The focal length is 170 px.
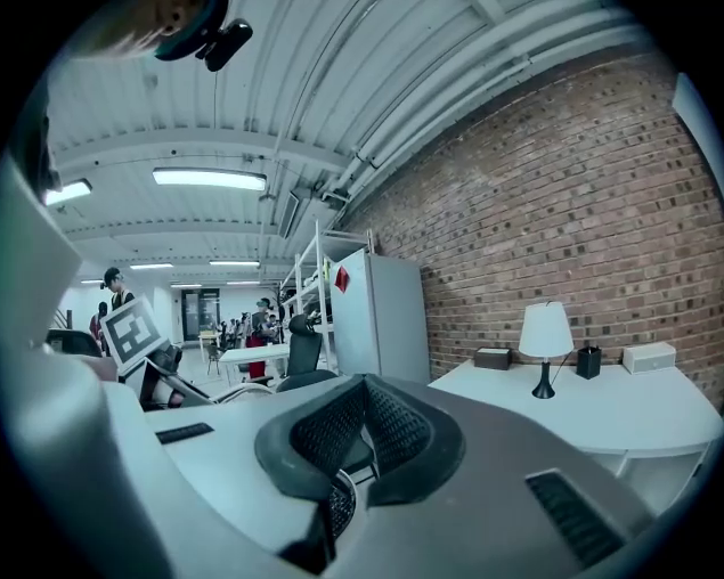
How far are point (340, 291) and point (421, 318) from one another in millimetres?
640

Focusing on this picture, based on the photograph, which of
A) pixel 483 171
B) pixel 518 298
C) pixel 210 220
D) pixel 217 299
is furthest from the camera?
pixel 217 299

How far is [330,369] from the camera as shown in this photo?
1.360 metres

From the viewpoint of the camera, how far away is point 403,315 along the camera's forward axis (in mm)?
1137

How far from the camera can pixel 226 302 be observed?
3944mm

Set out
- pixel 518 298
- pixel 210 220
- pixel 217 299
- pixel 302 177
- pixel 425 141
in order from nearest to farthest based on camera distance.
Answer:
pixel 518 298 < pixel 425 141 < pixel 302 177 < pixel 210 220 < pixel 217 299

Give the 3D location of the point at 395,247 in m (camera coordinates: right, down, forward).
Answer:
(0.326, -0.411, 1.653)

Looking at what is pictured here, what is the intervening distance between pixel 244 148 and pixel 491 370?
2625 millimetres

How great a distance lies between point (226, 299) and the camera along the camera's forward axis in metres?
3.956

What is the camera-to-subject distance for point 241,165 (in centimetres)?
153.1

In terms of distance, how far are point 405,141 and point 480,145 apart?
2.027 feet

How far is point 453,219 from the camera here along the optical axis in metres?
1.124

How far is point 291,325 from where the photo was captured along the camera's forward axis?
4.857 ft

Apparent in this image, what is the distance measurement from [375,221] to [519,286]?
1.539 metres

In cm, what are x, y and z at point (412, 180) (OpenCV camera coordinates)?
(46.8, -102.0, 142.0)

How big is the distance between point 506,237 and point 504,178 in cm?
39.1

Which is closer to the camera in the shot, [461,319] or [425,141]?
[461,319]

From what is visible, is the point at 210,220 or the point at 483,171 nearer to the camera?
the point at 483,171

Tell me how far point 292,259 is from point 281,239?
125.7 centimetres

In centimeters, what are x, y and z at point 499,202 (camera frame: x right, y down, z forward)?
(85.8, -54.5, 83.3)

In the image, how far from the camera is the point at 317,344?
1266 mm

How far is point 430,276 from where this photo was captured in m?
1.322

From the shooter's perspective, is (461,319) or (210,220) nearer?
(461,319)
